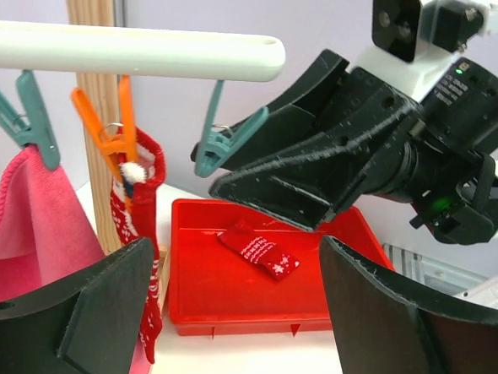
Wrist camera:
- what's the side-to-side gap from the fingers to the pink cloth seen at [17, 248]
In inches, please. A rough figure will do.
- 6 inches to the left
- How far off are the gripper fingertips from the teal clip seen at [37, 132]? In inches, please. A rough figure will do.
- 5 inches
- In gripper-forward terms, how far away is the pink cloth seen at [17, 248] from the tips? In inches, please. A rough figure will do.
- 2 inches
